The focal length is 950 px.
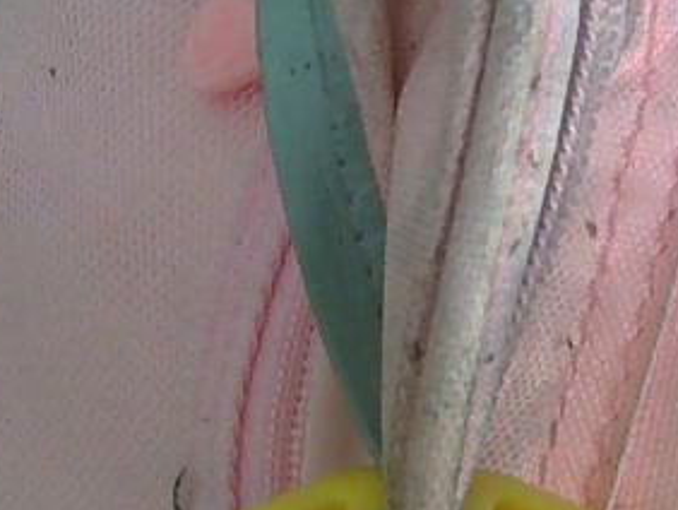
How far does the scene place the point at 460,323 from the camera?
7.9 cm

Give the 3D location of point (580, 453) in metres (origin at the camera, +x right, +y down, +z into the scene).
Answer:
(0.025, 0.020, 0.097)

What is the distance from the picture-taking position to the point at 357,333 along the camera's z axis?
0.10m

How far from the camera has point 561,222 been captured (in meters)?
0.09

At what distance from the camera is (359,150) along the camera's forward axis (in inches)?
3.88

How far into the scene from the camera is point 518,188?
0.08 meters

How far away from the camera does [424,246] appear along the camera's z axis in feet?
0.27

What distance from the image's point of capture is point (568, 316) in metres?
0.10

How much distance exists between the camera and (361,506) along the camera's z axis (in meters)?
0.09

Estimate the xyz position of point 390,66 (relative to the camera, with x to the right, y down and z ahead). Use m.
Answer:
(0.006, -0.020, 0.100)

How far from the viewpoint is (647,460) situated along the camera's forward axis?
0.10m

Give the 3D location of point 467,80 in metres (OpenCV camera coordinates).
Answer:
(0.011, -0.015, 0.081)
